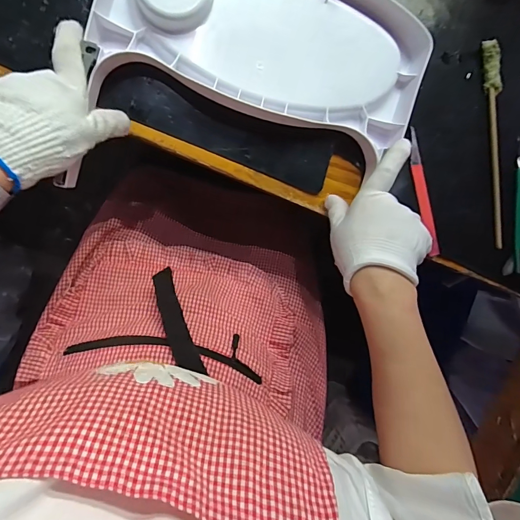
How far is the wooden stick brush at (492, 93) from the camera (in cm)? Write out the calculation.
Edges: (488, 40), (501, 246)
Real span parallel to the image plane ≈ 24.1 cm
Apparent span = √((501 − 488)² + (246 − 40)²) = 206 px
Focal length ≈ 370 px
Depth = focal length × real span / apparent span = 370 × 24.1 / 206 = 43.3 cm
